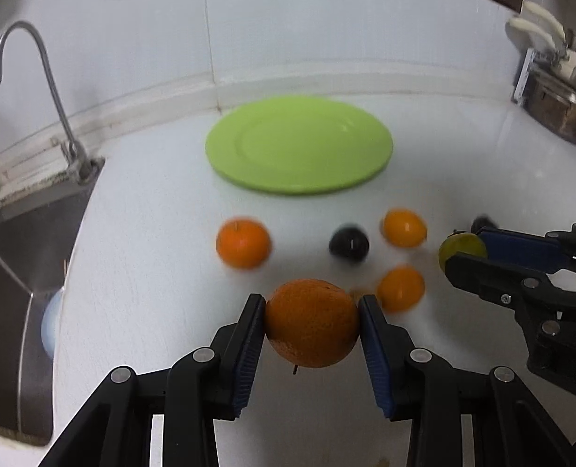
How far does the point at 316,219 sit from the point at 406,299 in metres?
0.11

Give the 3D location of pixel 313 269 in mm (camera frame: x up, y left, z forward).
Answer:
(-28, -19, 216)

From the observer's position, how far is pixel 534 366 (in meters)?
0.06

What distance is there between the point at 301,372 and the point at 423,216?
18.0cm

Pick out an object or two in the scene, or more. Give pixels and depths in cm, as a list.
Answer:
- empty green plate (299, 144): 32.7 cm

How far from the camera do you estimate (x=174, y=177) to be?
0.30 m

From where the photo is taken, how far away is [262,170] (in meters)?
0.29

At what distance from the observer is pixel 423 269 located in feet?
0.69

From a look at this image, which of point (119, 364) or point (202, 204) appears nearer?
point (119, 364)

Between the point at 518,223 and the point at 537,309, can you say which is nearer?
the point at 537,309

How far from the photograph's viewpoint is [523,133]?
1.305 feet

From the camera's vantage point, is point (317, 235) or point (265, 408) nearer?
point (265, 408)

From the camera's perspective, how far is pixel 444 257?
135 mm

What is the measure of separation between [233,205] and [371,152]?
158mm

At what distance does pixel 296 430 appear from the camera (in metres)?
0.14

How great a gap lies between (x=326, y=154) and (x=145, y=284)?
229 millimetres

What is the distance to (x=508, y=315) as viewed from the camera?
0.17 m

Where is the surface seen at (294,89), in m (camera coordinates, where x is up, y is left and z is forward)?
(0.235, -0.007, 0.427)
